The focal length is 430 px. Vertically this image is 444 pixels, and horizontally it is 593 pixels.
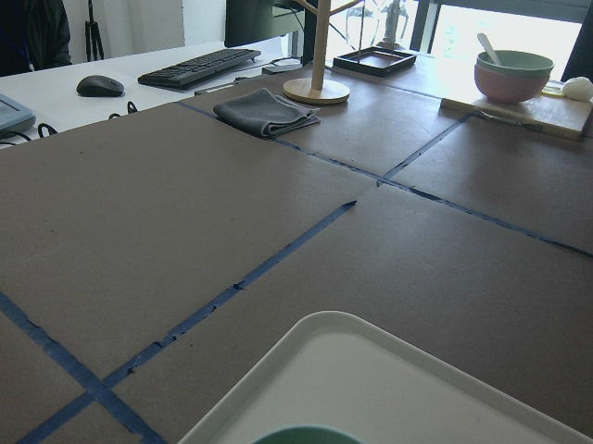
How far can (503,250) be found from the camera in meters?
0.426

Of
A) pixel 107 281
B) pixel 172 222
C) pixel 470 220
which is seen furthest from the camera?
pixel 470 220

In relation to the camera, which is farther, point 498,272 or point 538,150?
point 538,150

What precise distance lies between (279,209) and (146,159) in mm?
198

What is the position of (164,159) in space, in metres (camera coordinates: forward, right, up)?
(0.545, -0.168, 0.082)

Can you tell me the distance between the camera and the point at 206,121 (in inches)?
26.07

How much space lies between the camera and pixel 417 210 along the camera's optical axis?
48.1cm

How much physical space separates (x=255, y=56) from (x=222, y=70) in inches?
7.06

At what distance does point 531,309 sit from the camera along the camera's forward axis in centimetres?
35.7

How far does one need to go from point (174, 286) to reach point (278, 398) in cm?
13.3

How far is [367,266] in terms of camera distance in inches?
15.40

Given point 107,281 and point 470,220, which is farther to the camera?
point 470,220

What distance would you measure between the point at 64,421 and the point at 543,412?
0.970 ft

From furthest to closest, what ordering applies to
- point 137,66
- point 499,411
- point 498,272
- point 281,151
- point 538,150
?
point 137,66, point 538,150, point 281,151, point 498,272, point 499,411

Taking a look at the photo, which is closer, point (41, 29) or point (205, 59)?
point (205, 59)

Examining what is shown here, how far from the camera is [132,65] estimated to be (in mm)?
1263

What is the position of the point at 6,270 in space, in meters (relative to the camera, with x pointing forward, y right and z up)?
(0.354, -0.239, -0.038)

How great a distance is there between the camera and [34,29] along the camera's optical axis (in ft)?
4.676

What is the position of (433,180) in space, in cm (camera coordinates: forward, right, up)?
(54.8, 17.3, 5.6)

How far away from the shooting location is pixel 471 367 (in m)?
0.302

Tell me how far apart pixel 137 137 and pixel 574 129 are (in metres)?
0.693

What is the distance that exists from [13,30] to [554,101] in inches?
61.44

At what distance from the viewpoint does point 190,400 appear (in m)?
0.268
